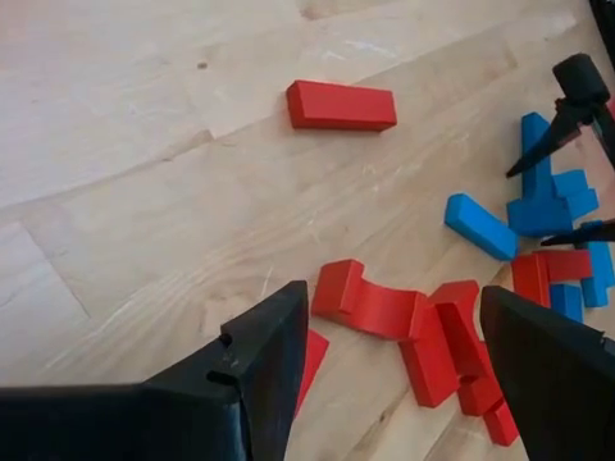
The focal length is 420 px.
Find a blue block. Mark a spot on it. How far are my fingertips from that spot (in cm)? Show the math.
Where the fingertips would meet: at (397, 307), depth ≈ 11.0 cm
Blue block: at (468, 218), depth ≈ 32.1 cm
Forward = object depth − fingertip depth = 32.1 − 11.0 = 21.1 cm
Right of the fingertips ≈ 7.4 cm
Down from the fingertips ≈ -3.2 cm
Straight-line distance = √(forward² + right² + down²) = √(21.1² + 7.4² + (-3.2)²) = 22.6 cm
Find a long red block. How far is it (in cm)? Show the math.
Position in the image: (379, 311)
Opposite edges: (318, 281), (422, 319)
Size in the image = √((422 − 318)² + (319 − 281)²) = 111 px
Physical size ≈ 6.7 cm
Depth = focal length × physical size ÷ size in the image = 420 × 6.7 ÷ 111 = 25.4 cm
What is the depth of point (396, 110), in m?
0.311
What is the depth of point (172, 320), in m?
0.194
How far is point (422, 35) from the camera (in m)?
0.346
